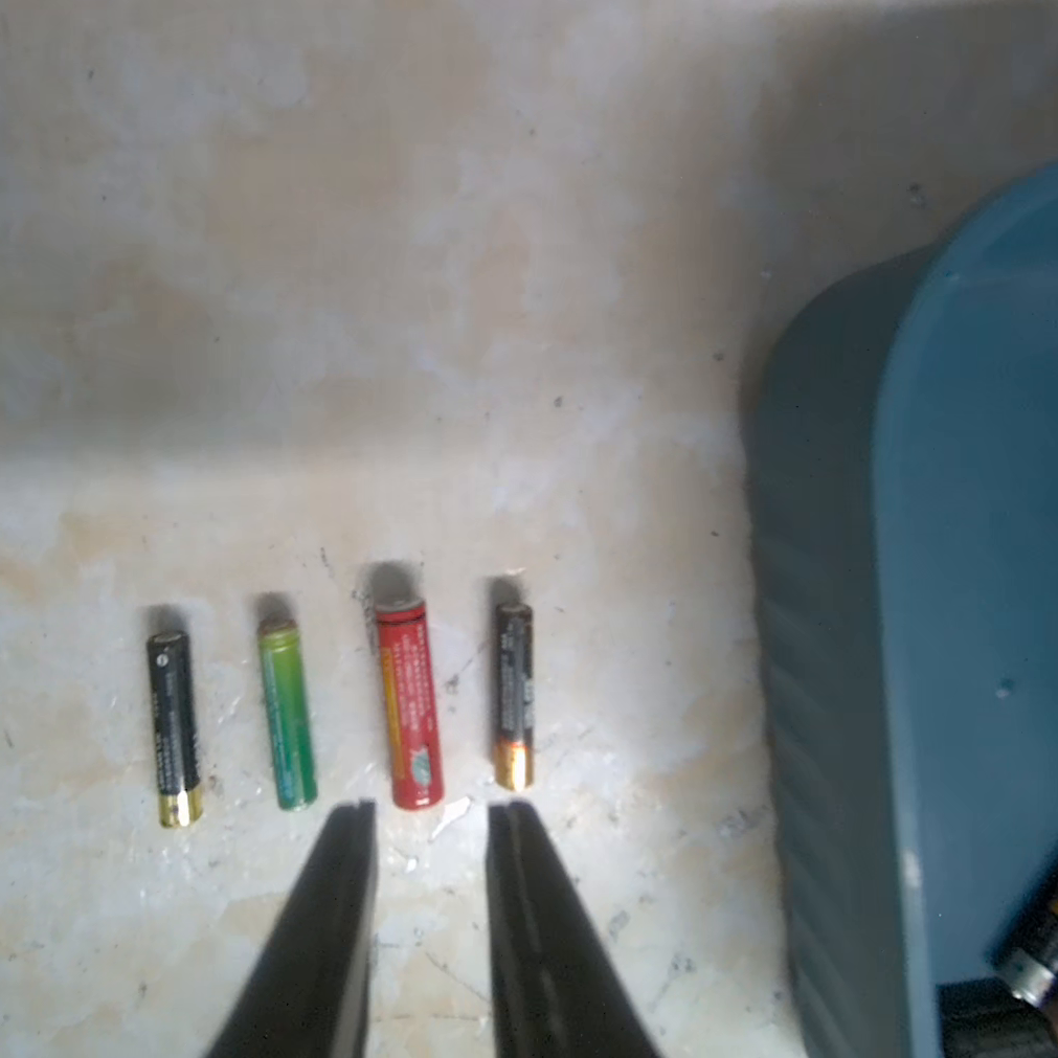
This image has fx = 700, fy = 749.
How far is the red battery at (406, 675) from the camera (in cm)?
16.2
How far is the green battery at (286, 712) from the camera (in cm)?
16.5
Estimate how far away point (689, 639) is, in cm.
18.9
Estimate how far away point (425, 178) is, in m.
0.176
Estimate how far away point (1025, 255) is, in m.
0.188
